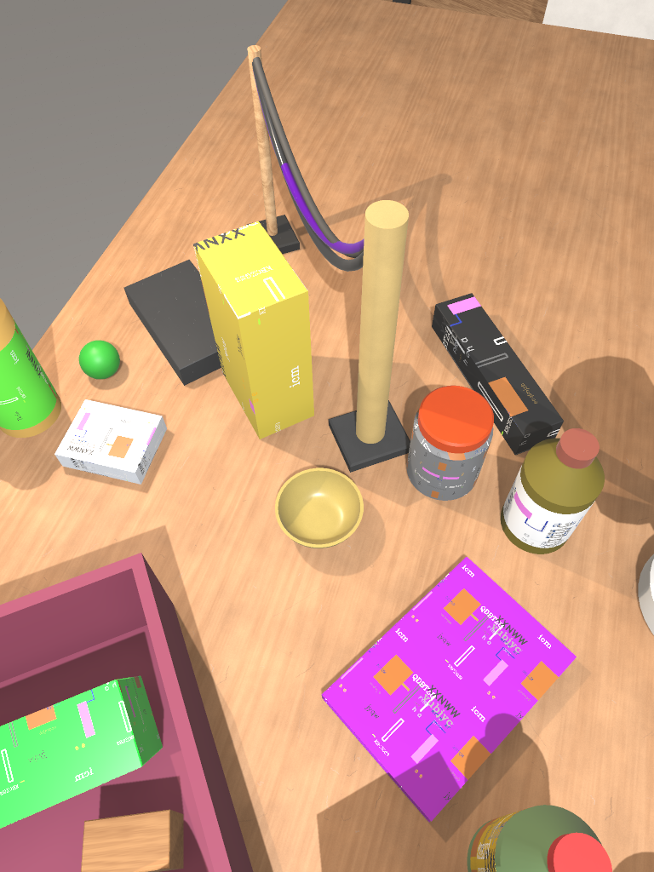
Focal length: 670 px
**Of the box at x=259, y=326 and the bowl at x=318, y=507, which one is farther from the camera?**
I'd go with the bowl.

**Can you tell if the surface at x=415, y=290 is closer to the camera than the bottle at x=553, y=491? Answer yes or no.**
No.

**Can you tell how far the surface at x=282, y=846 is from the camera? Round it.**
It's 20 inches away.

**What is the Euclidean distance between the box at x=259, y=326 and the bowl at x=318, y=507? Round it.**
It's about 8 inches.

**Not the pixel distance, the real one: how far is the surface at x=415, y=290 from the bottle at x=553, y=491? Round it.**
About 14 inches.

**Estimate the camera's range to the surface at x=231, y=454. Round it.**
Roughly 27 inches from the viewpoint.

**How do the surface at x=70, y=324 and the surface at x=501, y=738 compare, which is closer to the camera?**
The surface at x=501, y=738 is closest.

